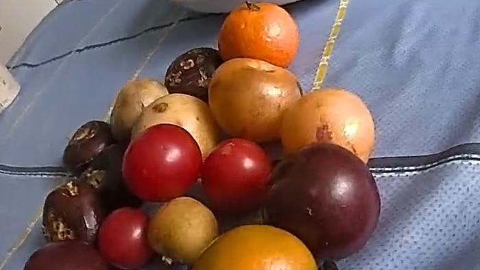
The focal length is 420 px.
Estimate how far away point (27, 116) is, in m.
0.37
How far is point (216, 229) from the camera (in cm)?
16.4
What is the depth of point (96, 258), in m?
0.16
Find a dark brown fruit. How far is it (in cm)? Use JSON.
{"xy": [322, 195], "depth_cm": 12.6}
